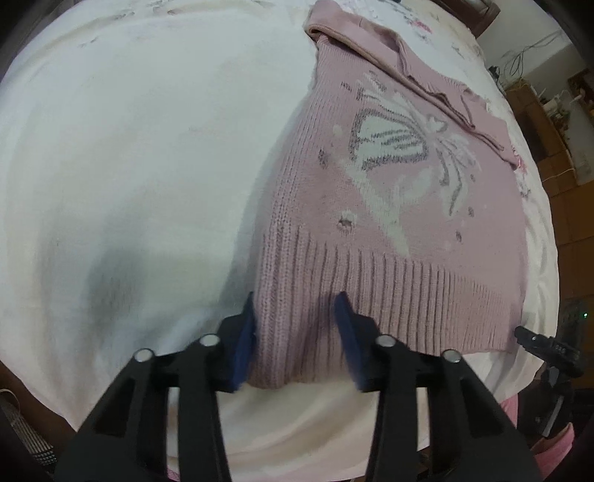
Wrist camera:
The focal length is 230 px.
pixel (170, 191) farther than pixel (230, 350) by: 35 millimeters
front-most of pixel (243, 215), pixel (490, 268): pixel (243, 215)
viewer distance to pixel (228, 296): 111 millimeters
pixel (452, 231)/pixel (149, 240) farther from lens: pixel (452, 231)
